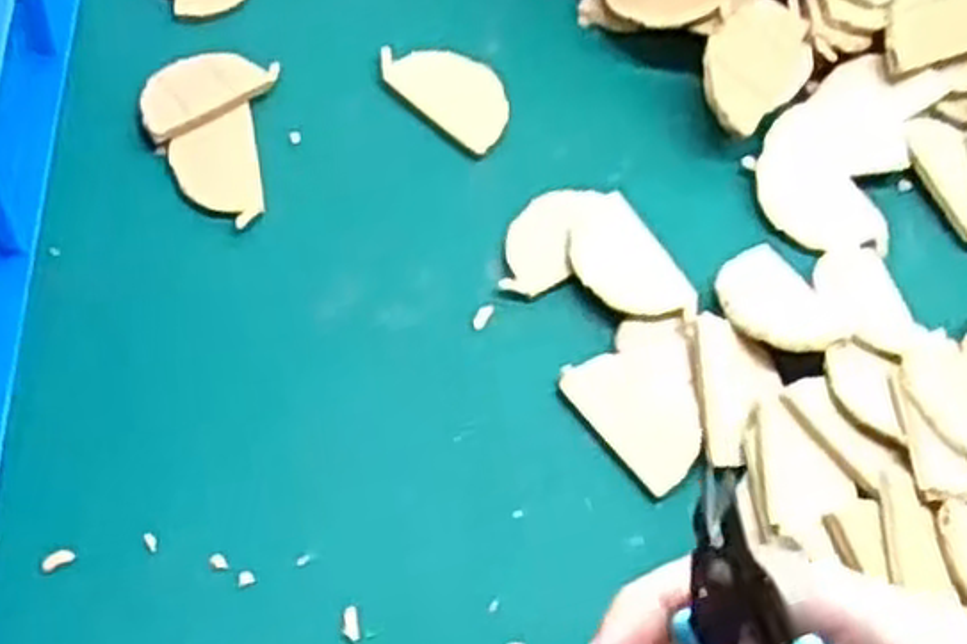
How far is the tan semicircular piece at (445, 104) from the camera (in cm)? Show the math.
Edges: (382, 46), (500, 138)
True size: about 7.9 cm
Size in the image = sqrt((500 - 382)^2 + (138 - 46)^2) = 150 px
Focal length: about 1220 px
Depth = focal length * true size / size in the image = 1220 * 7.9 / 150 = 64.3 cm
